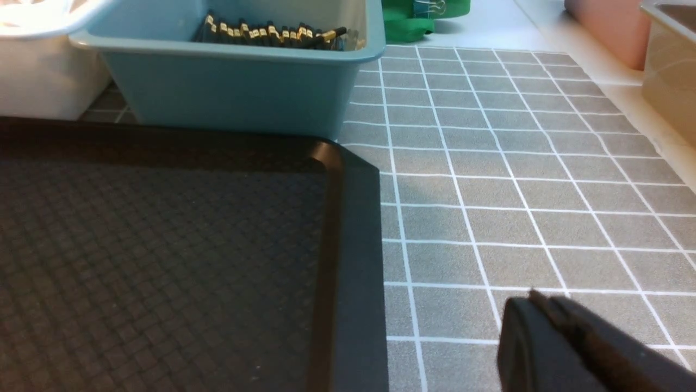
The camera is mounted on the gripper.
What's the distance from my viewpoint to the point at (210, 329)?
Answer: 10.7 inches
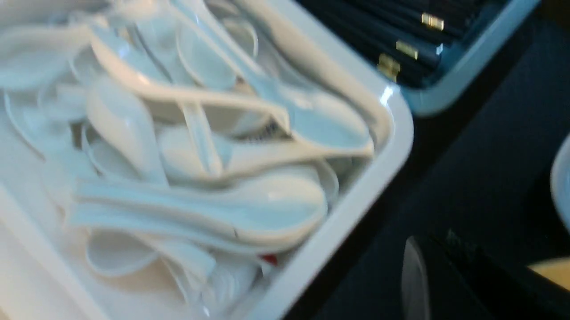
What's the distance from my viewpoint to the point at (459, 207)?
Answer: 12.9 inches
